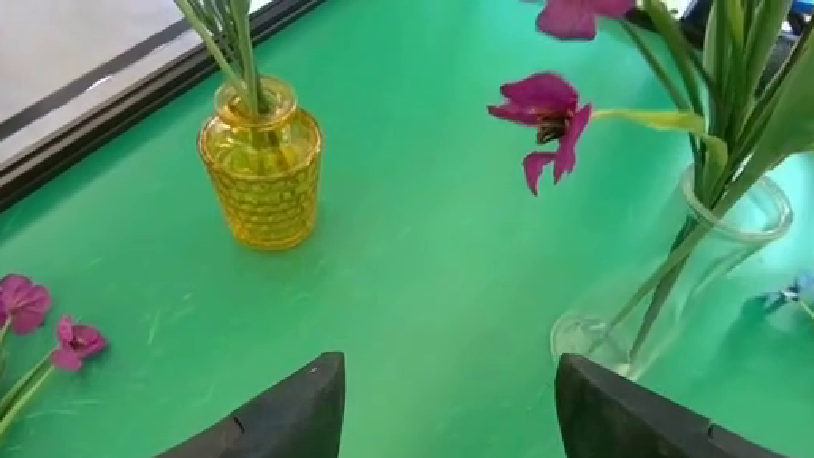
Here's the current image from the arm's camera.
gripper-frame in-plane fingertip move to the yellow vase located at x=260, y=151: 8.3cm to the left, 3.1cm up
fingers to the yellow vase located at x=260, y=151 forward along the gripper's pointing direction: 19.7cm
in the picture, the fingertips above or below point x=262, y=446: above
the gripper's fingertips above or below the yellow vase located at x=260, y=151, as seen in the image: below
